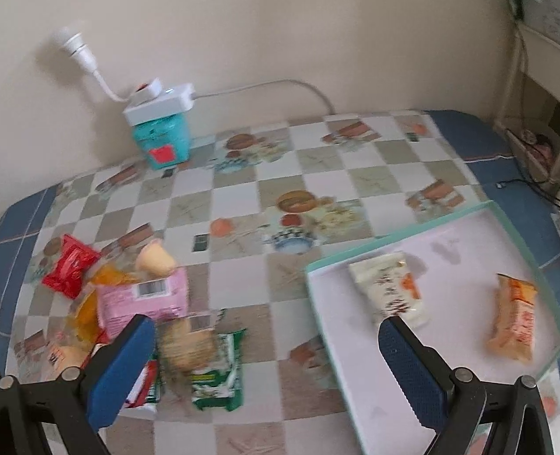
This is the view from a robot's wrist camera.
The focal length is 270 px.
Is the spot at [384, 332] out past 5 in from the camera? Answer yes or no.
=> No
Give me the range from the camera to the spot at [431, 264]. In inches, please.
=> 10.8 in
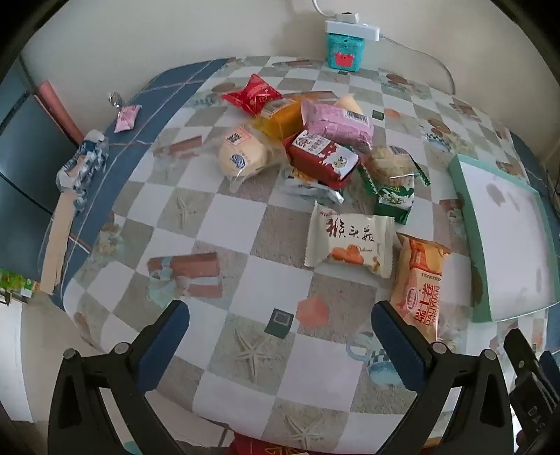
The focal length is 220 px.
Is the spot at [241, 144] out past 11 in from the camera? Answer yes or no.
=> No
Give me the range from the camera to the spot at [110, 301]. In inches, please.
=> 8.0 in
